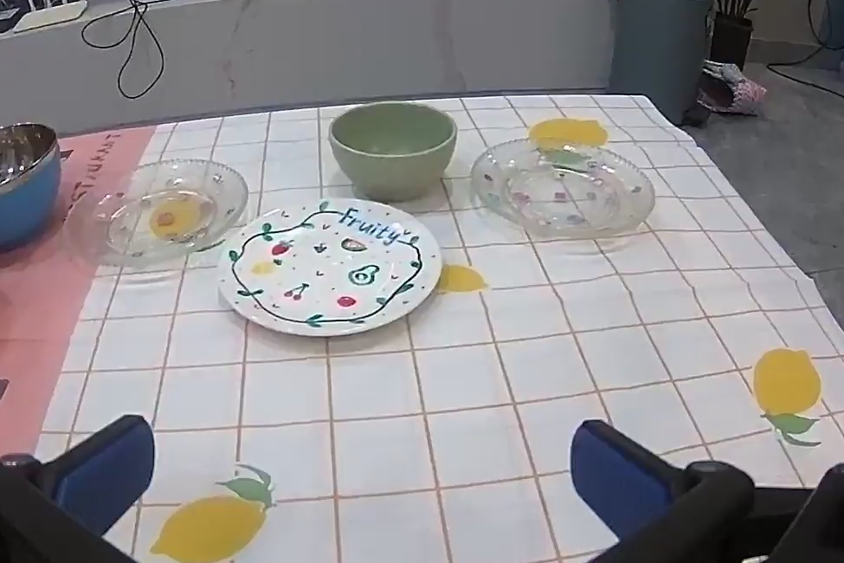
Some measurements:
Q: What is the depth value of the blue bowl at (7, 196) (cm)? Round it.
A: Approx. 42 cm.
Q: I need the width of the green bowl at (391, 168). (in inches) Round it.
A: Approx. 3 in.
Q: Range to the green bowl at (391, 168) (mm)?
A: Approx. 459 mm.
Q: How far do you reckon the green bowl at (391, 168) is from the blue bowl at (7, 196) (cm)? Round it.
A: Approx. 28 cm.
